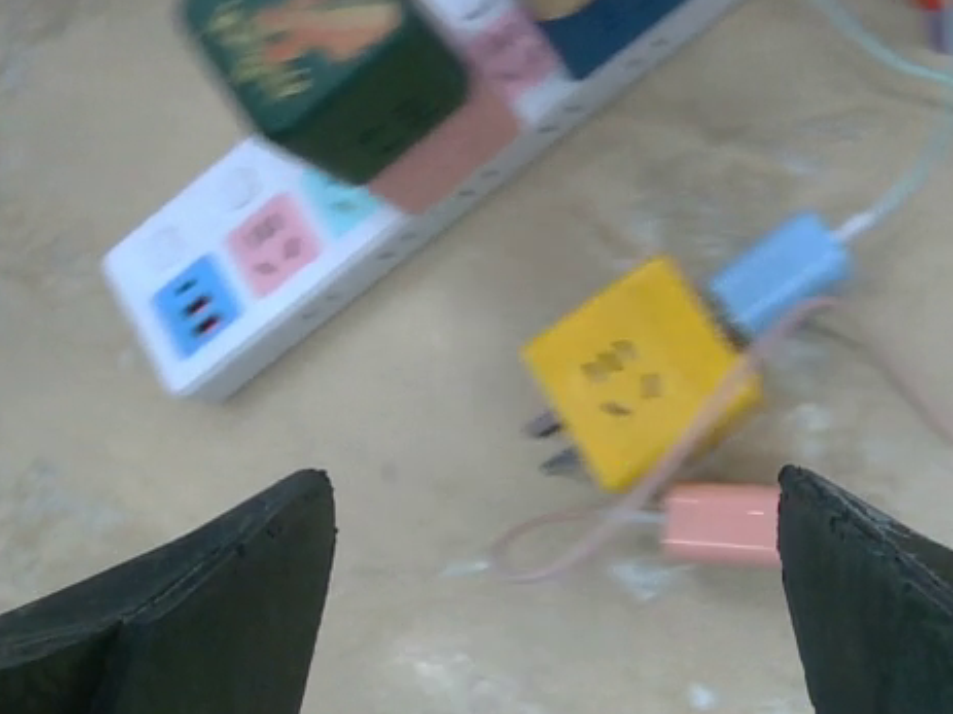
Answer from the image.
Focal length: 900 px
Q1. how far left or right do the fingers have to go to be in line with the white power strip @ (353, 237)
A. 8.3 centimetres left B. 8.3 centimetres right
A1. A

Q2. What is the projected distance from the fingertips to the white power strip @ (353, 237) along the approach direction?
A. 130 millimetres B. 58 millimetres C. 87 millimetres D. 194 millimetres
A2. D

